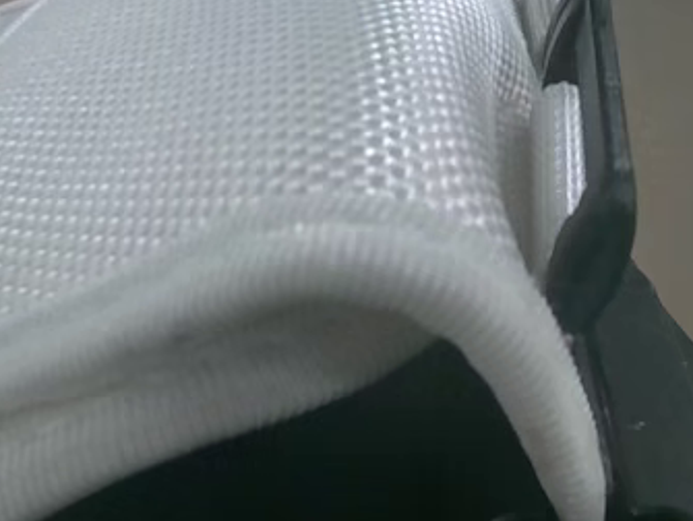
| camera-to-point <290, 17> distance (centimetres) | 7.1 |
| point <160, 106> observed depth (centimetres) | 6.9 |
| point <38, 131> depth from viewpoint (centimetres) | 7.5 |
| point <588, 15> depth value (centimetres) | 7.6 |
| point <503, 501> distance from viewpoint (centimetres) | 5.7 |
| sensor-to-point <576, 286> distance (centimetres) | 6.2 |
